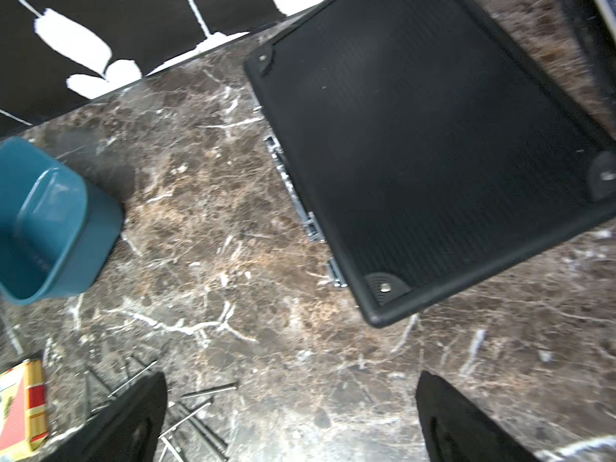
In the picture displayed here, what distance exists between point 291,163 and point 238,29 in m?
0.29

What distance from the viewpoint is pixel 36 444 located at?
29.5cm

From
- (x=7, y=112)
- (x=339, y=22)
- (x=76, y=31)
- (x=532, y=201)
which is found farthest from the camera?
(x=7, y=112)

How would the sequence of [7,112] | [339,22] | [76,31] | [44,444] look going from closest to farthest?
[339,22]
[44,444]
[76,31]
[7,112]

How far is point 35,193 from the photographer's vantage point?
0.41 metres

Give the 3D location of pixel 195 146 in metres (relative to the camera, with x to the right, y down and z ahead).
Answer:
(-0.160, -0.111, 0.356)

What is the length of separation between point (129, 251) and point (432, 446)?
38.9 cm

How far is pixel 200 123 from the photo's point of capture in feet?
1.19

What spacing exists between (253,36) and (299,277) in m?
0.33

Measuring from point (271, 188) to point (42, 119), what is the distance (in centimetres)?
53.9

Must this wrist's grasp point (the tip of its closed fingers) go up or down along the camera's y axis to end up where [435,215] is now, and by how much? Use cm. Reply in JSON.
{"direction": "up", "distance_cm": 6.3}

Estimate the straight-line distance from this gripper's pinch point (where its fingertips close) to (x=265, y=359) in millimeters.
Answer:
197

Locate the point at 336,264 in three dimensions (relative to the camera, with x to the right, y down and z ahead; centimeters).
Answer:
(2.3, 2.7, 22.2)

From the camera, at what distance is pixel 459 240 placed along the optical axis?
19.9cm

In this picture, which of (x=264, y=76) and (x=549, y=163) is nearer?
(x=549, y=163)

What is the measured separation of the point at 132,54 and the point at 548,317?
0.62 m

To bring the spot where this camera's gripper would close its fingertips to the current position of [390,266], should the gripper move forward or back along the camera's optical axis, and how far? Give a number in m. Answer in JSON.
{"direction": "forward", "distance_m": 0.111}

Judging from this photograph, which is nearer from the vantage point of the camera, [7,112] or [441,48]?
[441,48]

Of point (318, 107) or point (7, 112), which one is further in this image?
point (7, 112)

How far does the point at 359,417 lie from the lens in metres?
0.24

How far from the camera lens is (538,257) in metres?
0.24

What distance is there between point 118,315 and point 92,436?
336 mm

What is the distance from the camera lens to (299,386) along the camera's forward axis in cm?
25.8

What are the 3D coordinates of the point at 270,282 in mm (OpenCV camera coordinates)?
(-43, 54, 289)

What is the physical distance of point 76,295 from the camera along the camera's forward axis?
347 mm

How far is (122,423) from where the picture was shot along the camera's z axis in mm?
66

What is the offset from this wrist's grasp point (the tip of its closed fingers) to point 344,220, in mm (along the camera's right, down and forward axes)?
(37, -60, 128)
